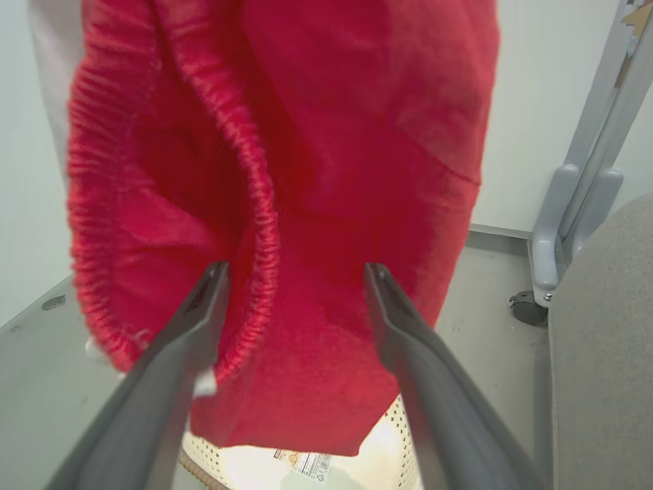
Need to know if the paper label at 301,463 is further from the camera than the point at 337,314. Yes
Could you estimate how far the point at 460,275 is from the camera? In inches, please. 30.0 inches
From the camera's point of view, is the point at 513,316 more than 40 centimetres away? Yes
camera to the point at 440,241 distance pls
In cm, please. 12.8 centimetres
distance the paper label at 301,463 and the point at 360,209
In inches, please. 18.8 inches
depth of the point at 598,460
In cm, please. 29.8 centimetres
